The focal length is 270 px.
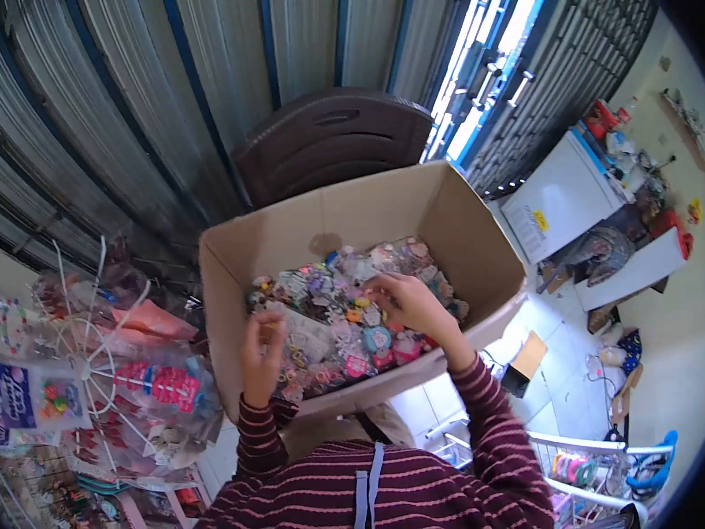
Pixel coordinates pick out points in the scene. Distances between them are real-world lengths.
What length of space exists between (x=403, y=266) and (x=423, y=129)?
37.3cm

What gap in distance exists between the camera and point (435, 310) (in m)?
0.335

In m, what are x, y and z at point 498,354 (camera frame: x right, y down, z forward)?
(0.836, 0.505, 1.315)

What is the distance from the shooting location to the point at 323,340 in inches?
24.09

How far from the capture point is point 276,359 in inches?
11.65

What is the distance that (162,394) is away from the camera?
0.792ft

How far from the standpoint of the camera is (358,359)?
1.929 ft

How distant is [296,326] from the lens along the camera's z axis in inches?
24.64

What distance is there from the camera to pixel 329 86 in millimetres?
511

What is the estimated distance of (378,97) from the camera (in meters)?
0.514

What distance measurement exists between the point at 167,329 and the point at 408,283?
350 millimetres

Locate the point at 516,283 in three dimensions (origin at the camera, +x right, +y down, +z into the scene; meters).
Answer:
(1.054, 0.128, 1.511)

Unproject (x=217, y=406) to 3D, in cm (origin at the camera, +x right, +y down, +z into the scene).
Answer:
(-19.7, 21.6, 33.0)

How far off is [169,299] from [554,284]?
2.259 metres

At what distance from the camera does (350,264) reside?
0.733 metres

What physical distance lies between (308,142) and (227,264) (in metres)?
0.314
